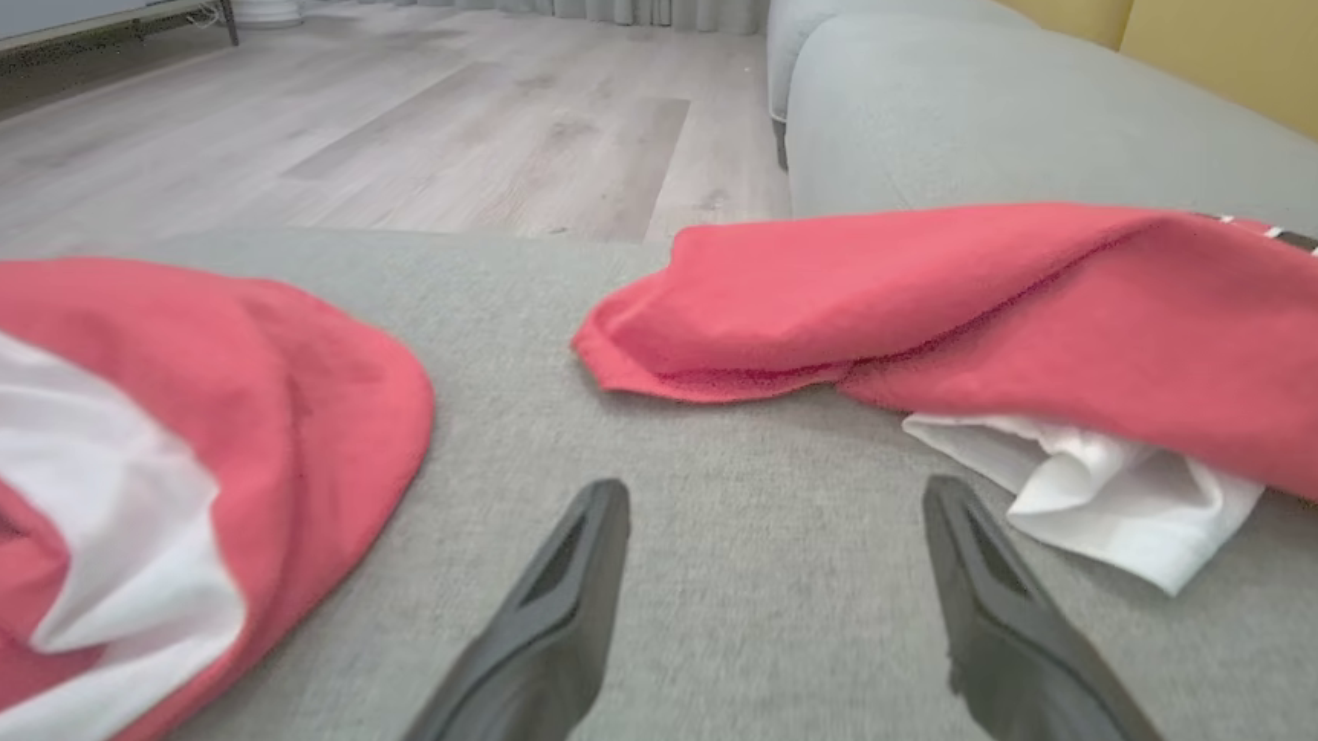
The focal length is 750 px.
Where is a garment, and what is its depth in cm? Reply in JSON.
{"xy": [1168, 346], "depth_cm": 18.9}
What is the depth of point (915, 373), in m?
0.22
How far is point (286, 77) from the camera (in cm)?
200.1
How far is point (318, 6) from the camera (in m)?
2.92
